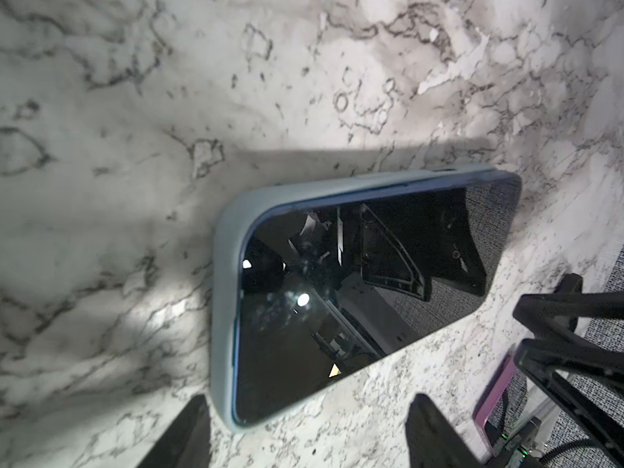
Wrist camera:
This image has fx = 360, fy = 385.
Input: How far back from the lens is pixel [206, 430] in inches? Round it.
Output: Approximately 4 inches.
Input: Which is nearer in depth, pixel [326, 351] or pixel [37, 313]?
Output: Pixel [37, 313] is closest.
Input: Hey, which is nearer the camera, pixel [45, 424] or pixel [245, 412]?
Output: That's pixel [45, 424].
Input: How far back from the lens is pixel [118, 301] in inches? Round it.
Output: Pixel [118, 301] sits about 3 inches away.
Input: How far back from the lens is pixel [324, 94] in inches? Round it.
Output: 4 inches.
Input: For the log: distance between pixel [45, 424] and pixel [37, 313] in inches? Round it.
Output: Somewhere around 1 inch.
